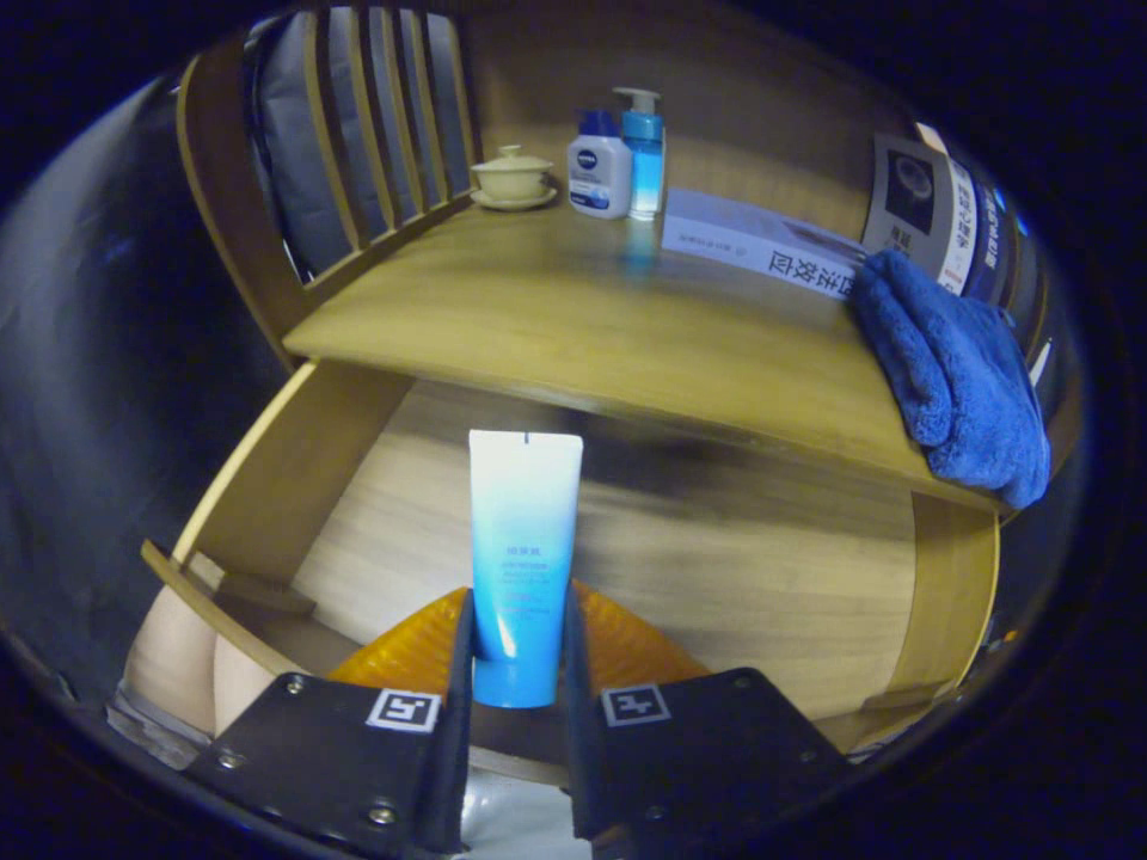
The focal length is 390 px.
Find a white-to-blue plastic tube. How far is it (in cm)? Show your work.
Position in the image: (525, 464)
Opposite edges: (473, 568), (569, 572)
Apparent size = √((569 − 473)² + (572 − 568)²) = 96 px
Physical size ≈ 3.2 cm
Depth = focal length × physical size ÷ apparent size = 390 × 3.2 ÷ 96 = 13.0 cm
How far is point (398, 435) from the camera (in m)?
0.30
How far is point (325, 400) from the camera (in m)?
0.23
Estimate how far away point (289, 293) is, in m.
0.20
